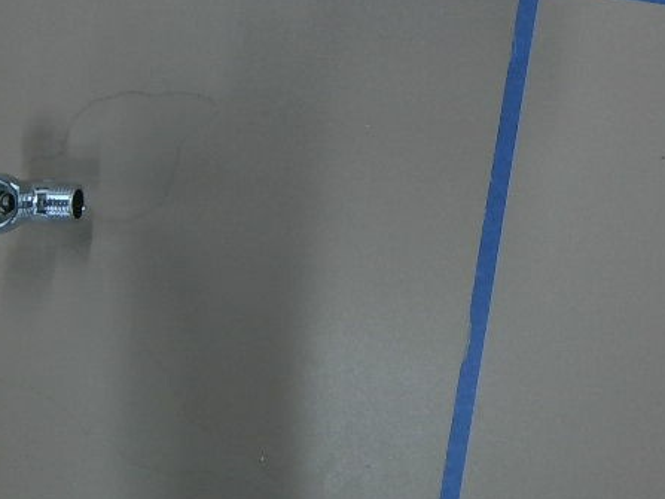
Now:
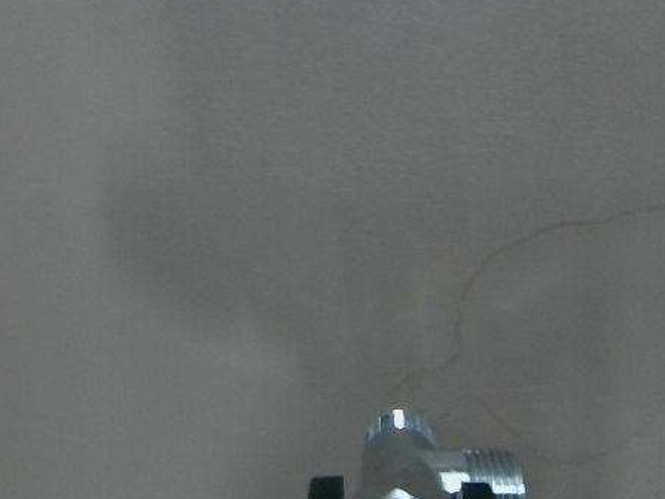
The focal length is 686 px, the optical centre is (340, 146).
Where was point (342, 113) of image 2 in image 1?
[31, 8]
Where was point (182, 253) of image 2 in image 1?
out of view
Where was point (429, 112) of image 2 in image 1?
[77, 17]
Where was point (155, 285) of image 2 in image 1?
out of view
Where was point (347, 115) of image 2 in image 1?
[33, 10]
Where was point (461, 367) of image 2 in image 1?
[65, 160]
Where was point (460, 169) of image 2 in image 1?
[87, 51]
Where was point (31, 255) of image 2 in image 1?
out of view
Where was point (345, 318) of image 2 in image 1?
[8, 120]
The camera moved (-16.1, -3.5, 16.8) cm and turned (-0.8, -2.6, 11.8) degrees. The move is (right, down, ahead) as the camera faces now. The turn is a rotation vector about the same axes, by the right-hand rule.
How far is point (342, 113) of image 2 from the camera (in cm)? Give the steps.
Match in image 1: (31, 8)
Lens distortion: small
Without the rotation = (31, 8) rotated by (0.8, 2.6, -11.8) degrees = (45, 63)
Disparity in x = 45 - 342 = -297 px
Pixels from centre = 45 - 340 = -295 px
Depth = (focal length * move right - pixels from centre * move ahead) / disparity = (686 * (-16.1) - (-295) * 16.8) / (-297) = (-11044.6 - (-4956)) / (-297) = -6088.6 / (-297) = 20.5 cm
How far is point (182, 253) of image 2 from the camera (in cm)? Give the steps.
Match in image 1: out of view, so can't triangulate
Depth ~ 20.8 cm
